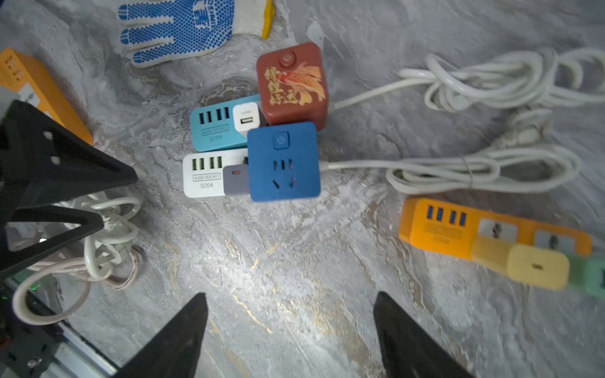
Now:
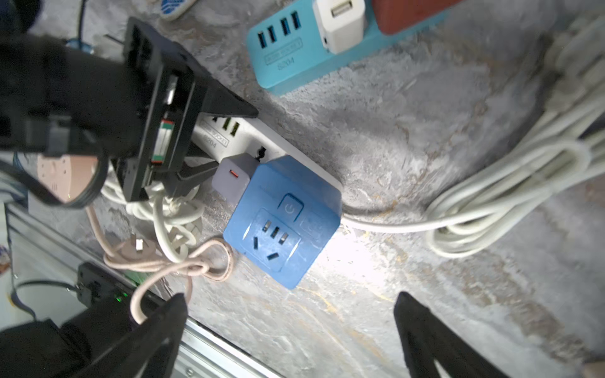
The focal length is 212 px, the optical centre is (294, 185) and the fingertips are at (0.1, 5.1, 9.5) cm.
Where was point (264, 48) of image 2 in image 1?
[202, 124]
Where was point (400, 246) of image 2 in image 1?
[276, 280]
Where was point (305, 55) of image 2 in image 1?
[229, 136]
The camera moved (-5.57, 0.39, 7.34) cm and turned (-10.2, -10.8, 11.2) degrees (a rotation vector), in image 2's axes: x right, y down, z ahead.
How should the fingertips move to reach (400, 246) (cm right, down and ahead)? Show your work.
In image 1: (276, 280)
Lens distortion: small
Without the rotation = (276, 280) rotated by (10.2, 10.8, -11.2) degrees = (330, 236)
Shift in x = 330 - 400 = -70 px
Pixels from centre = 330 - 294 = 36 px
Depth = (focal length * move right - pixels from centre * move ahead) / shift = (212 * (-5.57) - 36 * 7.34) / (-70) = (-1180.84 - 264.24) / (-70) = -1445.08 / (-70) = 20.6 cm
Right of the camera ~ 10.4 cm
Down from the camera ~ 5.5 cm
Offset = (right, down, depth) - fingertips = (10.4, 5.5, 20.6) - (0.1, 5.1, 9.5) = (10.3, 0.4, 11.1) cm
If I closed now, would that point be between the fingertips? no
